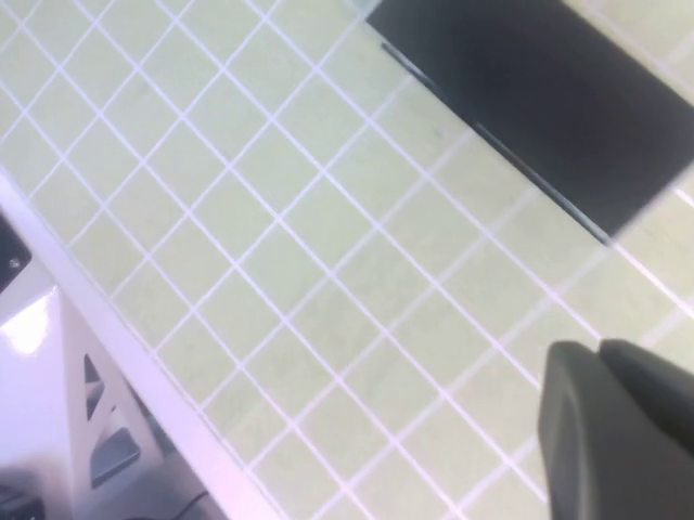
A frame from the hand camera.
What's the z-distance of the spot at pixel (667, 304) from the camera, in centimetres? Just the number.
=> 33.3
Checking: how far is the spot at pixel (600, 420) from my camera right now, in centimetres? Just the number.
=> 9.0
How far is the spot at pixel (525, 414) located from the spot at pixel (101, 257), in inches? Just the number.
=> 11.1
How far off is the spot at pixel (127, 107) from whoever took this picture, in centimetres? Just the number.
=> 43.2
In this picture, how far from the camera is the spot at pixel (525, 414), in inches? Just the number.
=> 13.9
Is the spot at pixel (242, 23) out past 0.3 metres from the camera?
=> yes
